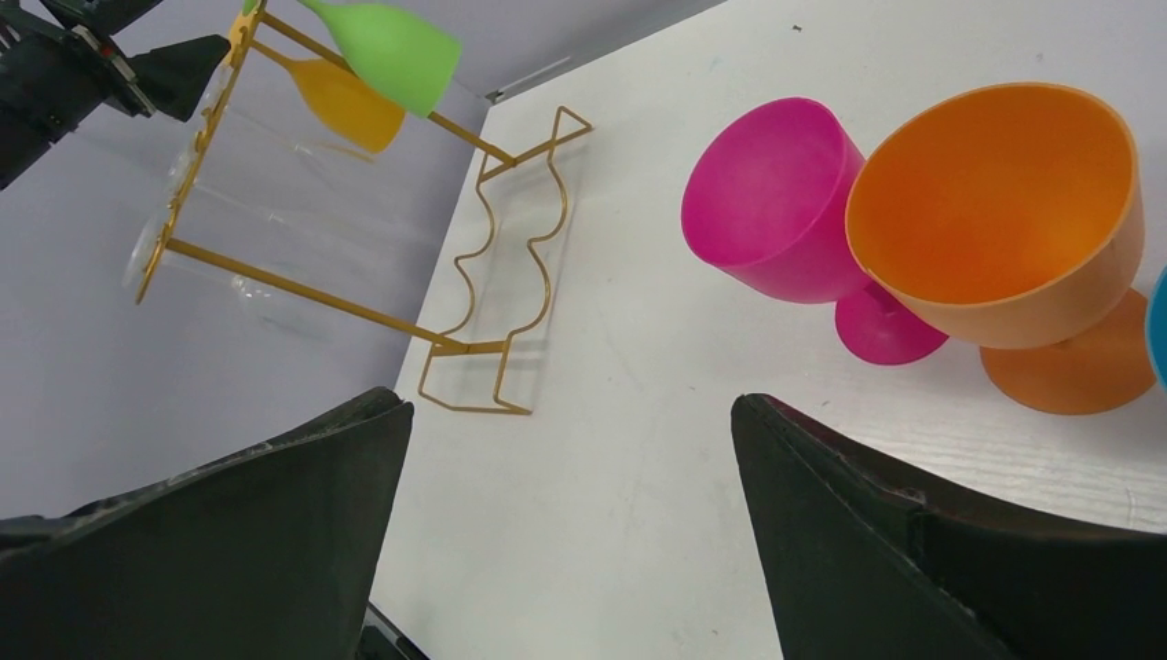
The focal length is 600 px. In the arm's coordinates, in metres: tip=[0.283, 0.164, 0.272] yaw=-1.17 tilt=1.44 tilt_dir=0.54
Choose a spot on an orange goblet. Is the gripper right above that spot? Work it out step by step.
Orange goblet: at (994, 206)
Going straight down, the gripper lands at: (934, 533)
Offset right in the picture ≈ 0.087 m
Offset up in the picture ≈ 0.103 m
Picture right, in the arm's axes = (cos(yaw), sin(yaw)) = (cos(-1.17), sin(-1.17)) = (0.390, -0.921)
Picture up, in the arm's axes = (-sin(yaw), cos(yaw)) = (0.921, 0.390)
Move = offset right × picture right + offset up × picture up = 0.087 × (0.390, -0.921) + 0.103 × (0.921, 0.390) = (0.129, -0.040) m
Goal = tip + move = (0.283, 0.164) + (0.129, -0.040) = (0.412, 0.124) m
Length of the move = √(0.129² + (-0.040)²) = 0.135 m
Lined up (within 0.02 m)? 0.135 ≥ 0.02, so no
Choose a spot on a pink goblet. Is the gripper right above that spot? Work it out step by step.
Pink goblet: at (764, 206)
Going straight down, the gripper lands at: (934, 533)
Offset right in the picture ≈ -0.005 m
Offset up in the picture ≈ 0.153 m
Picture right, in the arm's axes = (cos(yaw), sin(yaw)) = (cos(-1.17), sin(-1.17)) = (0.390, -0.921)
Picture up, in the arm's axes = (-sin(yaw), cos(yaw)) = (0.921, 0.390)
Move = offset right × picture right + offset up × picture up = -0.005 × (0.390, -0.921) + 0.153 × (0.921, 0.390) = (0.139, 0.064) m
Goal = tip + move = (0.283, 0.164) + (0.139, 0.064) = (0.422, 0.228) m
Length of the move = √(0.139² + 0.064²) = 0.153 m
Lined up (within 0.02 m)? 0.153 ≥ 0.02, so no
